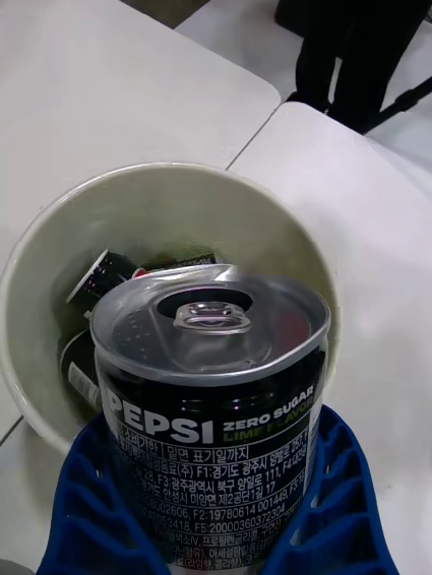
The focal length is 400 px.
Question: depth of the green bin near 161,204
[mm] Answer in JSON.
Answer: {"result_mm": 310}

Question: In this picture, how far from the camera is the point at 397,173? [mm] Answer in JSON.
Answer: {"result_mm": 635}

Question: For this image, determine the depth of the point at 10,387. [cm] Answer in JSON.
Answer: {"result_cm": 20.8}

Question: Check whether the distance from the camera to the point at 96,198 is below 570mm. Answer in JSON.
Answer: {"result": true}

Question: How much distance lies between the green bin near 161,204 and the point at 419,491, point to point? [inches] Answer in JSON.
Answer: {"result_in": 16.2}

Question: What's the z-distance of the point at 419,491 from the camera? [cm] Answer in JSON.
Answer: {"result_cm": 43.6}

